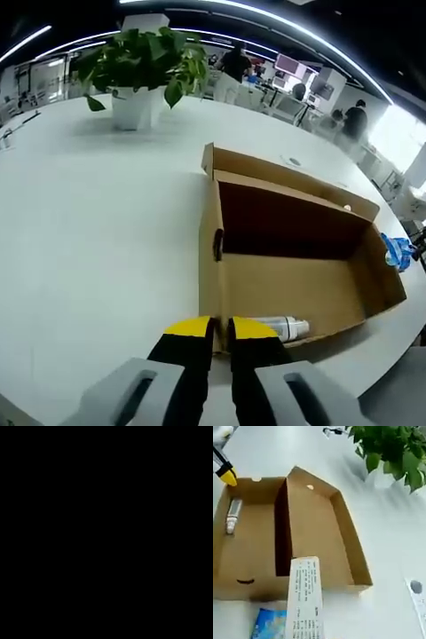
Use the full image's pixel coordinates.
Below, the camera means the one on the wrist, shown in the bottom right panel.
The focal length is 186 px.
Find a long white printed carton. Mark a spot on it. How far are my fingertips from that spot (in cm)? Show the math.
Where the fingertips would meet: pixel (320, 636), depth ≈ 12.8 cm
Long white printed carton: pixel (304, 608), depth ≈ 12.9 cm
Forward = object depth - fingertip depth = 12.9 - 12.8 = 0.1 cm
Right of the fingertips ≈ -1.1 cm
Down from the fingertips ≈ -2.1 cm
Straight-line distance = sqrt(forward^2 + right^2 + down^2) = sqrt(0.1^2 + (-1.1)^2 + (-2.1)^2) = 2.4 cm
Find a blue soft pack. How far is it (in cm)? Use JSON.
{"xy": [269, 627], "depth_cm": 28.1}
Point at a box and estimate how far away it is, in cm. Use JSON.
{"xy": [277, 533], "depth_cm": 44.3}
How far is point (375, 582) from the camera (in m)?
0.404
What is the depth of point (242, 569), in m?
0.373
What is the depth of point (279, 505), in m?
0.486
